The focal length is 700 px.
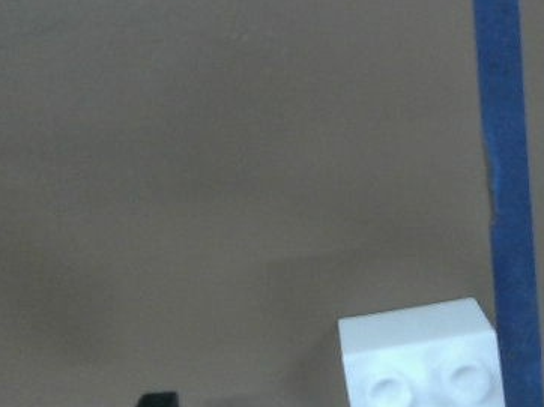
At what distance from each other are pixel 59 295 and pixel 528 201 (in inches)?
4.21

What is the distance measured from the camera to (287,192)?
155mm

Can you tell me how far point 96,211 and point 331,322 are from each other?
0.058 meters

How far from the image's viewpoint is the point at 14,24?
0.150m

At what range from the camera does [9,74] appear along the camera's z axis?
0.152 meters

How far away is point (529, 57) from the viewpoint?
0.146 metres

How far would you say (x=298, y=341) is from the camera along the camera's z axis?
162mm

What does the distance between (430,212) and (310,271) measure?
3.0 centimetres

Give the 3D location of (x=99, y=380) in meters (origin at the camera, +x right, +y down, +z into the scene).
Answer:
(-0.039, 0.040, 0.167)

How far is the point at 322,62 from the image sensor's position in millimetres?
148

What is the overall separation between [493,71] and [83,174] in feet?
0.302

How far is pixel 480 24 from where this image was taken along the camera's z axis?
145 mm

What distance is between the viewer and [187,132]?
0.153m

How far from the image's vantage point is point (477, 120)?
14.9cm

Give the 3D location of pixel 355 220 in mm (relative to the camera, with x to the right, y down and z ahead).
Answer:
(19, 4, 156)

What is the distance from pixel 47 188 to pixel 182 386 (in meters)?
0.054

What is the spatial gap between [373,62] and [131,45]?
5.2cm

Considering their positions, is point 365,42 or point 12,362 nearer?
point 365,42

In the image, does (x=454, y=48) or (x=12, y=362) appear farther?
(x=12, y=362)

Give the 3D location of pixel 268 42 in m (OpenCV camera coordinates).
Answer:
(-0.001, -0.034, 0.148)
